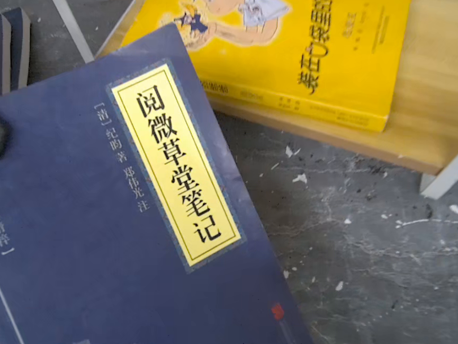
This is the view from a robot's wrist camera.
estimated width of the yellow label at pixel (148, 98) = 3 cm
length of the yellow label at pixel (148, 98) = 9 cm
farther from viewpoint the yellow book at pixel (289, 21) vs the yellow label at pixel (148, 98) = the yellow book
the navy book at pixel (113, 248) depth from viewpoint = 17 cm
